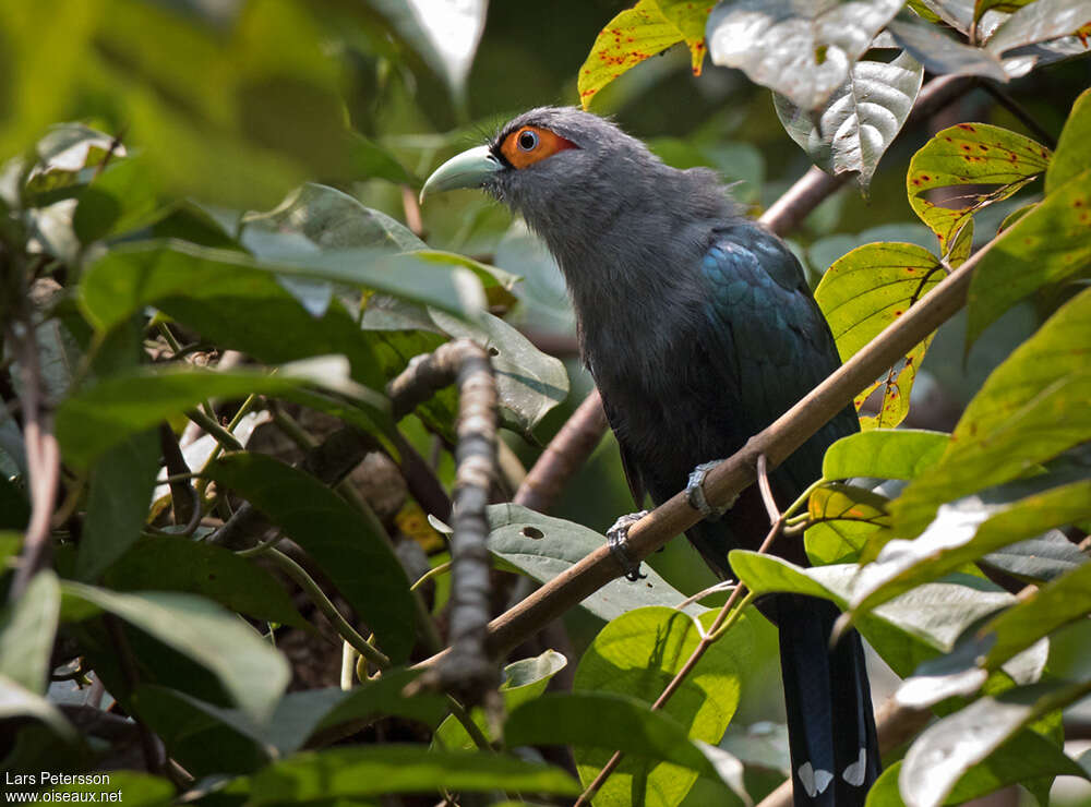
Find the distance between the green leaf located at (151, 405) and the camera. I need it in inches. No need to be exact.
Approx. 22 inches.

Planning a pinch grasp: is the diagonal branch located at (740, 462) narrower than the 1.4 inches finger gap?
Yep.

